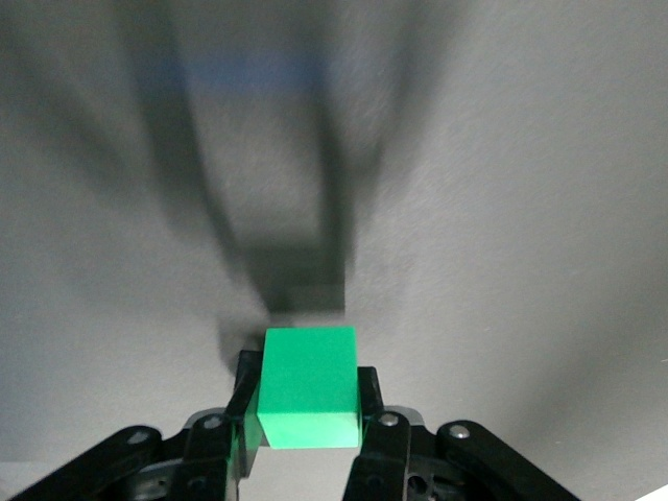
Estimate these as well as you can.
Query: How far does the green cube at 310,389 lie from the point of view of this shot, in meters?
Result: Estimated at 0.140 m.
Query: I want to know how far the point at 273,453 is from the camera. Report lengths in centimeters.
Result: About 29.6 cm from the camera.
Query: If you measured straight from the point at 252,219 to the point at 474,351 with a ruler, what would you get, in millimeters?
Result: Straight line: 135 mm.
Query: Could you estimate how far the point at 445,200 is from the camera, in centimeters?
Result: Depth: 14.2 cm.
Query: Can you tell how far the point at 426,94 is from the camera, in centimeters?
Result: I'd say 11.6 cm.
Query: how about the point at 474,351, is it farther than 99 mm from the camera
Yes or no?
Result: yes
